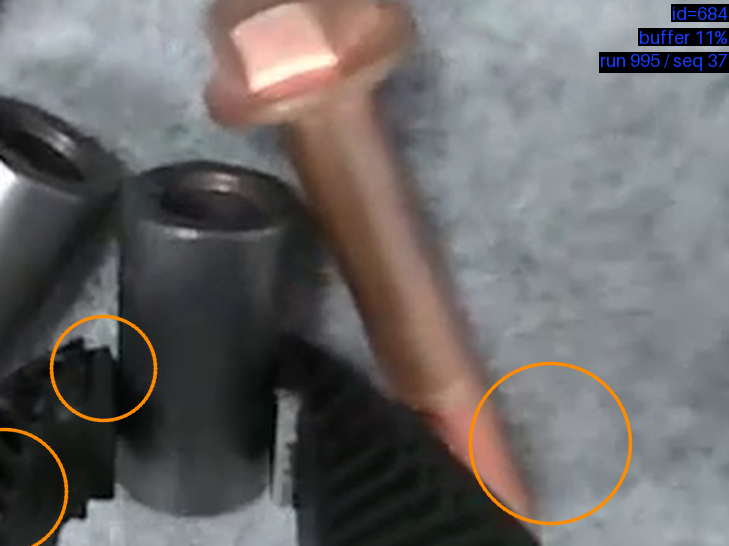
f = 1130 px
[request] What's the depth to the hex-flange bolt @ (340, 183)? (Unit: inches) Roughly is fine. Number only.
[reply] 4
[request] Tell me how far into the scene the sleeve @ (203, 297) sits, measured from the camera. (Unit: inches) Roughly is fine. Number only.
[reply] 4
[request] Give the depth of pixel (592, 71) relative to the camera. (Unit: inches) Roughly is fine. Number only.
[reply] 4
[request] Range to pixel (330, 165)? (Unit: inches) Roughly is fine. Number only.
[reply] 4
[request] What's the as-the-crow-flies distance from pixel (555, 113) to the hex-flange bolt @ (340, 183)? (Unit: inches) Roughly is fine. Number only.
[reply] 1
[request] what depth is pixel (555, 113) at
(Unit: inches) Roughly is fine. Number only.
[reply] 5
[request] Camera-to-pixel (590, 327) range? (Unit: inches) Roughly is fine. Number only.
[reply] 5
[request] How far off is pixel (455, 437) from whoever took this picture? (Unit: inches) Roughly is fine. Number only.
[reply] 5
